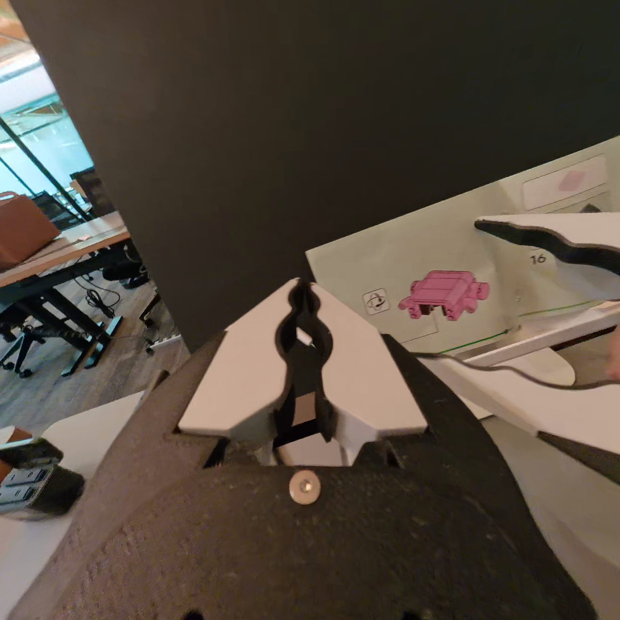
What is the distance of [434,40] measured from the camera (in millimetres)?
141

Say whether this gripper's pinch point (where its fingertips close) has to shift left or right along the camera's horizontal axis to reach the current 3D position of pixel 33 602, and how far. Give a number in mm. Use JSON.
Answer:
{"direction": "left", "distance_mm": 42}

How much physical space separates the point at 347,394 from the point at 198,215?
4.87 inches

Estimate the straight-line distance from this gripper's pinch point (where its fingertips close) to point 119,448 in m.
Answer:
0.112

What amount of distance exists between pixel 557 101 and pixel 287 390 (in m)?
0.238

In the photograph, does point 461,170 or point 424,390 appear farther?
point 461,170

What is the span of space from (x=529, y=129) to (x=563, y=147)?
2.7cm

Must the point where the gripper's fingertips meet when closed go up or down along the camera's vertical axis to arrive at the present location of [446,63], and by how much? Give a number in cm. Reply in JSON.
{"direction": "up", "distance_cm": 12.3}

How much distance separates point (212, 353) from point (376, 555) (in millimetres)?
67

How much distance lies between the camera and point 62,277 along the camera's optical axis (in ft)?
4.780

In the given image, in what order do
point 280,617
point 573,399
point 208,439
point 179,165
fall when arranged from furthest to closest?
point 179,165
point 573,399
point 208,439
point 280,617

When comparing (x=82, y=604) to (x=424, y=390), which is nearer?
(x=82, y=604)

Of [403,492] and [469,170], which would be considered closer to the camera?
[403,492]

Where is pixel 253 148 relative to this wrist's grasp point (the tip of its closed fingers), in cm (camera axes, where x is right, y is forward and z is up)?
(-2.9, -1.6, 7.1)

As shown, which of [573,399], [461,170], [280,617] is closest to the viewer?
[280,617]

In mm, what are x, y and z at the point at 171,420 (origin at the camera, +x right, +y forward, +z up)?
(-35, 66, -28)

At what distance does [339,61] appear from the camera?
13.5 centimetres

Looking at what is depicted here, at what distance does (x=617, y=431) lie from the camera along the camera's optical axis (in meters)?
0.093

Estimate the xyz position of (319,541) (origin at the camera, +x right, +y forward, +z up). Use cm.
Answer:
(0.2, 4.3, -3.9)

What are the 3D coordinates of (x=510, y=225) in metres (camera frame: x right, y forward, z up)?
(0.108, 0.140, 0.045)

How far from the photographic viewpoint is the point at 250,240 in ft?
0.481

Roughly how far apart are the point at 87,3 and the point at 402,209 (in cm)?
18.1

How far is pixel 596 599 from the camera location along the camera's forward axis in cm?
18.0

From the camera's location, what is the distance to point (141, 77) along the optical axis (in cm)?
12.5

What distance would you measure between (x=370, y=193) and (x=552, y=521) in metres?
0.297

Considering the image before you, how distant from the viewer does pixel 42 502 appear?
12.42 inches

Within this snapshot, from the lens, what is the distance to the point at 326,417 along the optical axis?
3.04 inches
